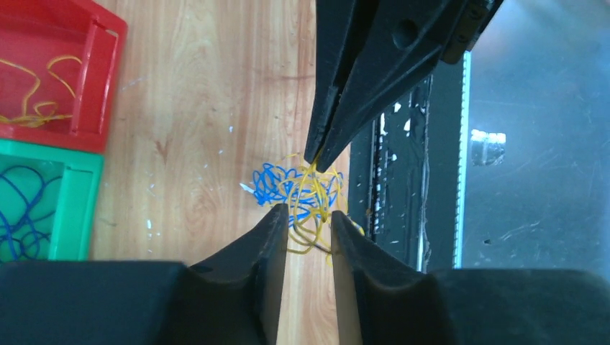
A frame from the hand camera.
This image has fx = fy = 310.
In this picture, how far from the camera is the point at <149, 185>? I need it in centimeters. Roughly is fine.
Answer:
31 centimeters
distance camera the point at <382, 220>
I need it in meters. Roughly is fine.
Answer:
0.38 meters
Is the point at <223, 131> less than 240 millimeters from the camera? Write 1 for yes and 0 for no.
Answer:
0
